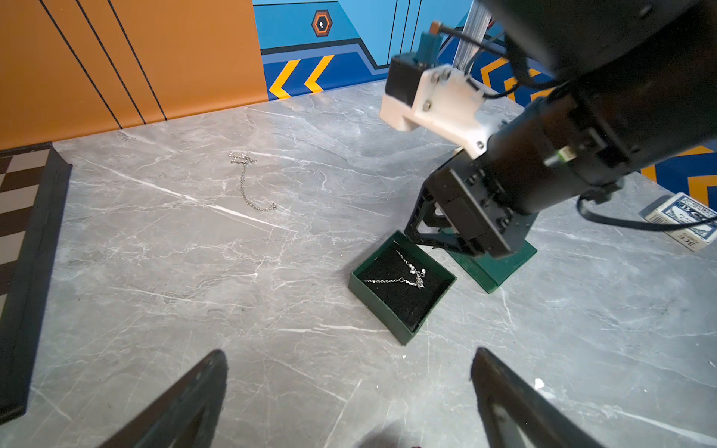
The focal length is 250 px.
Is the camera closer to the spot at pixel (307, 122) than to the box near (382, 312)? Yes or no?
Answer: no
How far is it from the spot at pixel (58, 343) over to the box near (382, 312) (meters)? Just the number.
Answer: 0.300
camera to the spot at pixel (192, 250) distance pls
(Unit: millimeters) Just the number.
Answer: 297
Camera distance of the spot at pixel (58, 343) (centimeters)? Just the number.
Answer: 22.8
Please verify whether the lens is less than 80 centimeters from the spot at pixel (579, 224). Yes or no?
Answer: yes
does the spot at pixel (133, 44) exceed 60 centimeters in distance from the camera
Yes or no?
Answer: no
